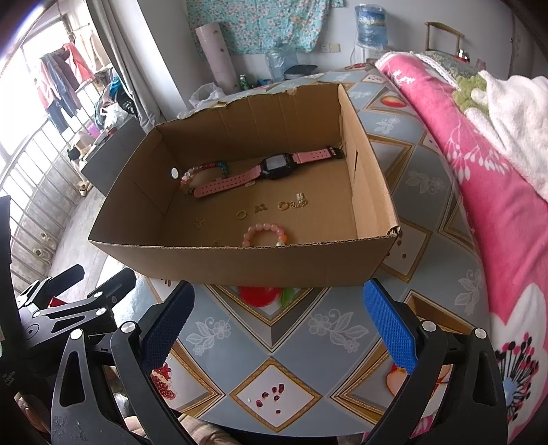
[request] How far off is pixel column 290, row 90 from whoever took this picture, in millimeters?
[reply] 227 millimeters
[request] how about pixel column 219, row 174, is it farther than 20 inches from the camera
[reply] no
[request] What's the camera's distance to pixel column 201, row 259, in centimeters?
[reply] 14.6 centimeters
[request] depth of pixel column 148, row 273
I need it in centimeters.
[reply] 22.5 centimeters
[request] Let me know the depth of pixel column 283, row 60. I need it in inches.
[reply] 52.2 inches
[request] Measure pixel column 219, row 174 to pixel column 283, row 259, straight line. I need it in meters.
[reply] 0.237 meters
